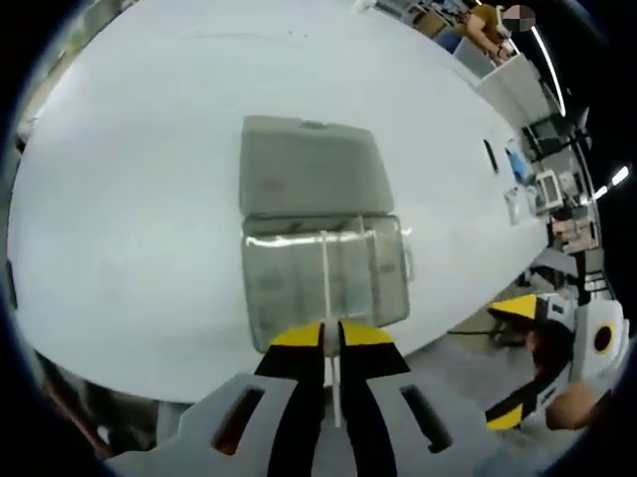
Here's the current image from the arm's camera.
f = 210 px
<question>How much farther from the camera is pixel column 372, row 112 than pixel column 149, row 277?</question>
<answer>Approx. 151 millimeters.</answer>
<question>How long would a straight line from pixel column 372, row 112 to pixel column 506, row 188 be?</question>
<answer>Approx. 574 millimeters.</answer>
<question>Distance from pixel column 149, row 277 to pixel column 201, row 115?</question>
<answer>Approx. 200 millimeters.</answer>
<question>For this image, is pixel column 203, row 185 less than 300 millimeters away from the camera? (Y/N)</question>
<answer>Y.</answer>
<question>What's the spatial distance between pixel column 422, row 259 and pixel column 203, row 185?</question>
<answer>Approx. 304 millimeters.</answer>
